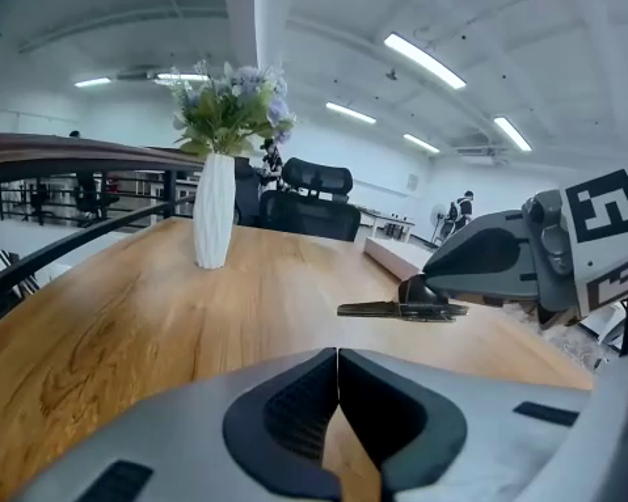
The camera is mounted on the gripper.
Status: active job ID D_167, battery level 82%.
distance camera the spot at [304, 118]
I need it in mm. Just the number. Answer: 4678
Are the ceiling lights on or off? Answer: The ceiling lights are on.
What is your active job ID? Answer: D_167
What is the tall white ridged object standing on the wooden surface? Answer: A vase
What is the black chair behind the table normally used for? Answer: It is used for sitting on.
